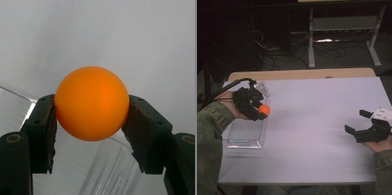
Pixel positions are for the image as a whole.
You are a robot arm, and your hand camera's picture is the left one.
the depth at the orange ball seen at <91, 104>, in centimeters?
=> The camera sees the orange ball seen at <91, 104> at a depth of 7.6 cm.
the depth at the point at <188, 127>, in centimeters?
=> The camera sees the point at <188, 127> at a depth of 26.7 cm.
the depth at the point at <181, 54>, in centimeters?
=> The camera sees the point at <181, 54> at a depth of 27.2 cm.
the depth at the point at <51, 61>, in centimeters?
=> The camera sees the point at <51, 61> at a depth of 27.7 cm.
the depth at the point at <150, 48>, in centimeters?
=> The camera sees the point at <150, 48> at a depth of 27.3 cm.
